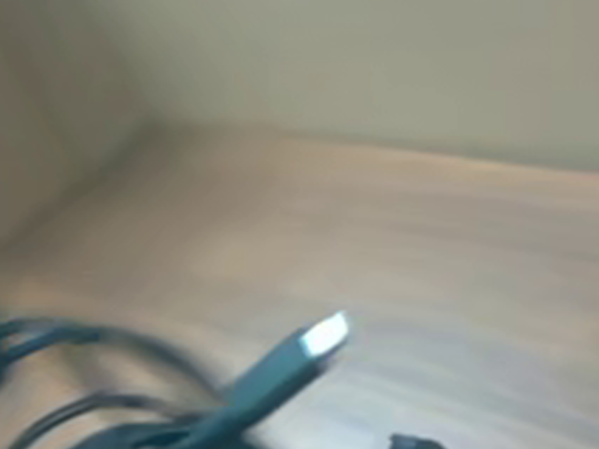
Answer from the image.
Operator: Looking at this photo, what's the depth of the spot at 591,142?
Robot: 72.6 cm
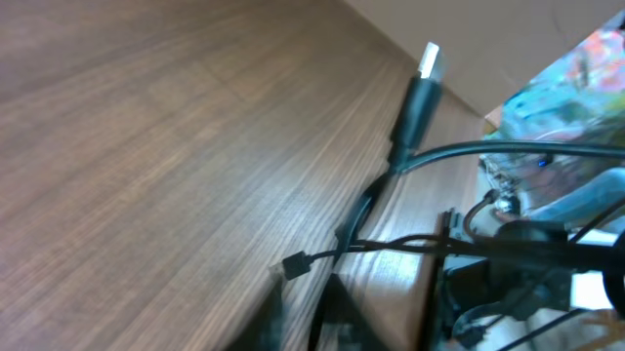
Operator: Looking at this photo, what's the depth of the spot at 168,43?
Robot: 44.1 cm
